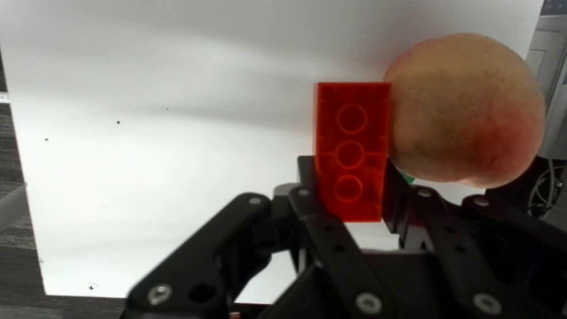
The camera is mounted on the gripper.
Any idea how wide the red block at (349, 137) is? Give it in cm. 3.3
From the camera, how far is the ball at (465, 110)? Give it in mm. 131
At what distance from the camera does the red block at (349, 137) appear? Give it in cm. 14.3
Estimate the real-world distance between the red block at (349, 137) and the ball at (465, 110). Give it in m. 0.047
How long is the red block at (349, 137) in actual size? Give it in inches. 2.4
